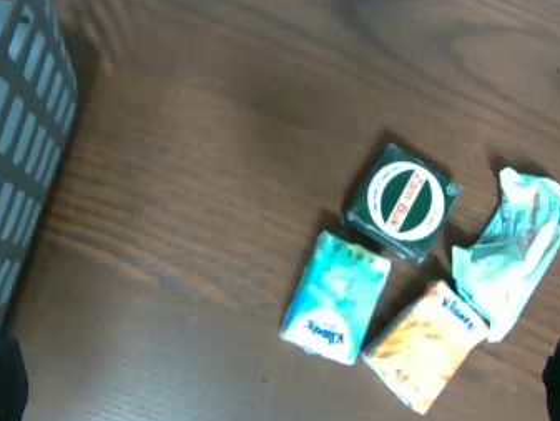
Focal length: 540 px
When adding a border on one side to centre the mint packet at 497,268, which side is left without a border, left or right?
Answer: left
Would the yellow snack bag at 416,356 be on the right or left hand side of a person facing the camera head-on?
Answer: left
